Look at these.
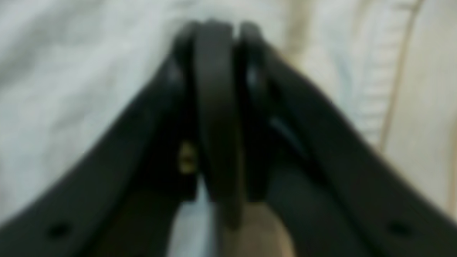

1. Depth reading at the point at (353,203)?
2.6 inches or so.
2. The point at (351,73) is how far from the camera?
4.5 inches from the camera.
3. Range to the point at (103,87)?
It's 5.1 inches away.
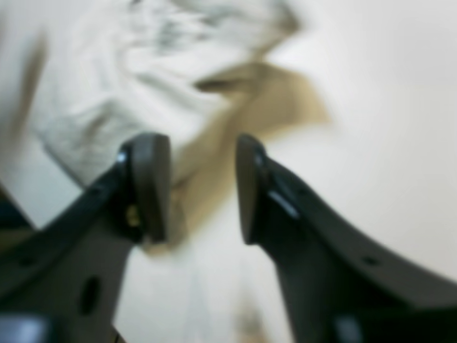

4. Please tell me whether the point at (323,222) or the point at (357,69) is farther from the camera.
The point at (357,69) is the more distant one.
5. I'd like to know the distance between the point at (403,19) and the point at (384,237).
About 6.2 inches apart.
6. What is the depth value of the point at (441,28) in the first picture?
It's 4.6 inches away.
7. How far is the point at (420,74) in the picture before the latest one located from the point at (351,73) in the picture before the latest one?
Just about 0.8 inches.
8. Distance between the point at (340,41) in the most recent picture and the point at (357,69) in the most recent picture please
1.1 inches or so.
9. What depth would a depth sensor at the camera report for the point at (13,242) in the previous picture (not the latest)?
Depth: 2.3 inches.
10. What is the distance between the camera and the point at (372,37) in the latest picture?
Close to 8.1 inches.
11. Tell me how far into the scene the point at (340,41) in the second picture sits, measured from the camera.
8.3 inches or so.
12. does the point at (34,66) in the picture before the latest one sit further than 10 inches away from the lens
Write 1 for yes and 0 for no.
0
